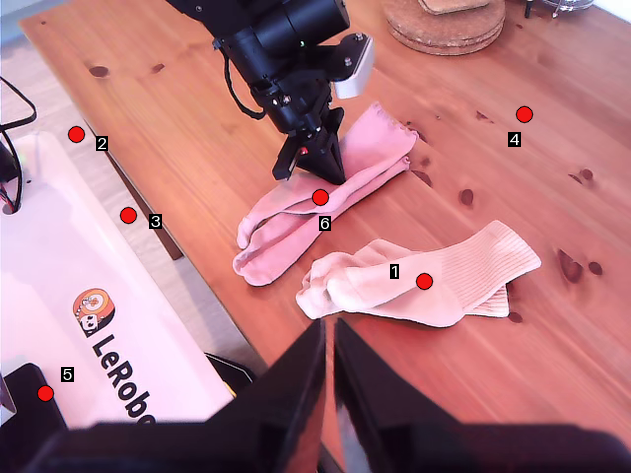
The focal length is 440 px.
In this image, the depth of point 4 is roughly 0.587 m.
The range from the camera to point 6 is 0.507 m.
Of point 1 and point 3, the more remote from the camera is point 3.
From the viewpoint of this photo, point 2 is 1.648 m away.
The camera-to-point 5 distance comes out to 0.375 m.
